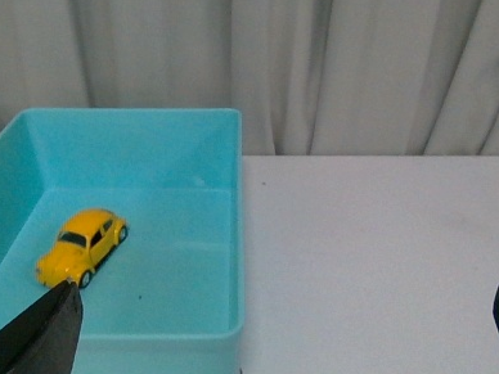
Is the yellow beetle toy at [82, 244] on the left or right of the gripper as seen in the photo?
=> Left for the yellow beetle toy at [82, 244].
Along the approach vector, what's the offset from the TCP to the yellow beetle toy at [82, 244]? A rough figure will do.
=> About 0.28 m along the axis.
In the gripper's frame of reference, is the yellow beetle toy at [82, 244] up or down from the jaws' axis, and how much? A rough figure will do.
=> You'd move 0.21 m down.
